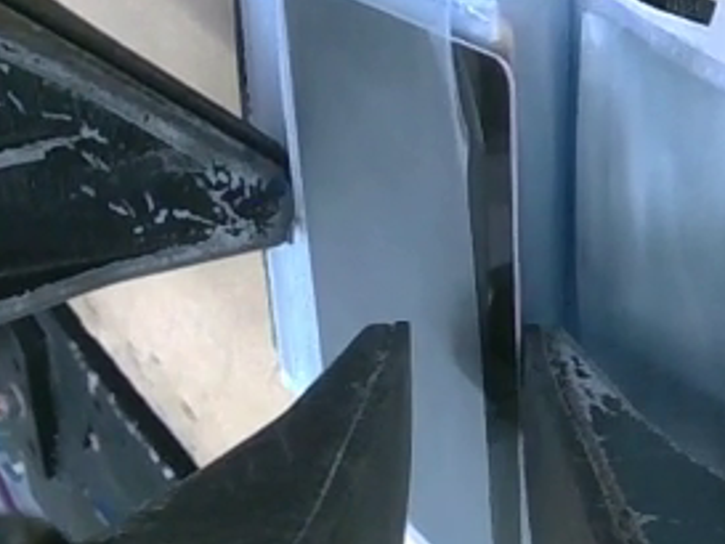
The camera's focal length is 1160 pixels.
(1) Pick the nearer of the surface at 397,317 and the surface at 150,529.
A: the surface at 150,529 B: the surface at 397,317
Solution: A: the surface at 150,529
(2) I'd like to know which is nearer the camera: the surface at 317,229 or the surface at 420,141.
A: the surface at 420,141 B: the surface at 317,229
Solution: A: the surface at 420,141
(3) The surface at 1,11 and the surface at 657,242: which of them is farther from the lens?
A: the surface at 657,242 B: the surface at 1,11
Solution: B: the surface at 1,11
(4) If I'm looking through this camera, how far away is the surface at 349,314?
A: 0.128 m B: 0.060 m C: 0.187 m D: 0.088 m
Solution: C: 0.187 m
